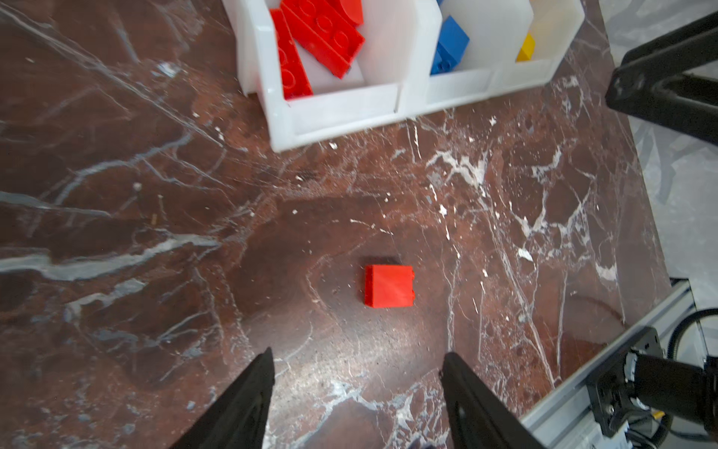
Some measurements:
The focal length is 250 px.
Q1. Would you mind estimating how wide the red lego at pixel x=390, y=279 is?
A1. 4.1 centimeters

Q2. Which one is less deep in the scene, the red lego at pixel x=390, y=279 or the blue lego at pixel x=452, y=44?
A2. the red lego

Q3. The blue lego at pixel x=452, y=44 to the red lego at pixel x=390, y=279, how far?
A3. 22.1 centimeters

